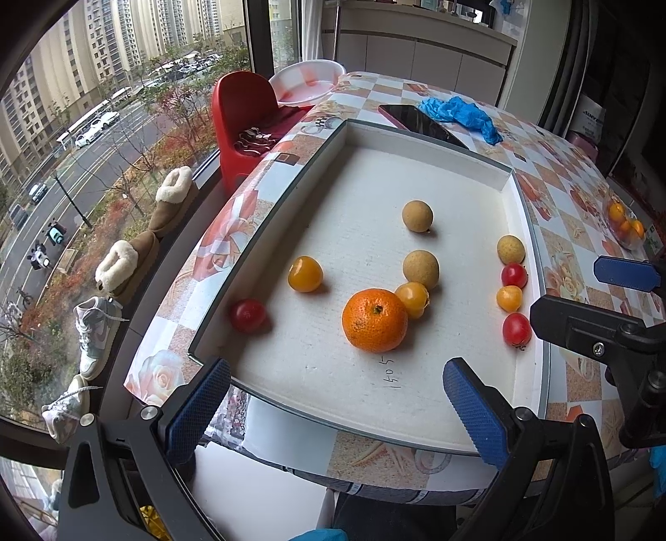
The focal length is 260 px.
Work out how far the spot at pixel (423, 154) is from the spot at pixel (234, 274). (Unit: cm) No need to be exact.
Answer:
About 25 cm
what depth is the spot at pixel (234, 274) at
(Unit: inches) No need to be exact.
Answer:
About 6 in
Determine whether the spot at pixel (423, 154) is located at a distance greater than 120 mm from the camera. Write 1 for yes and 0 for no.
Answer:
1
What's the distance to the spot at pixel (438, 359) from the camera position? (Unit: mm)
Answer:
About 152 mm
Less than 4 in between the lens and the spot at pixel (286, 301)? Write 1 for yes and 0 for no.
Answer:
0
